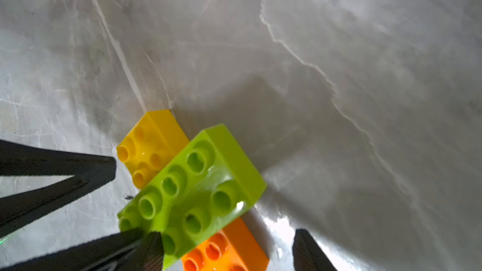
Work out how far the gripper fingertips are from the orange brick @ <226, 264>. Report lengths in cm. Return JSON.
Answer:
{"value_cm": 2.3}
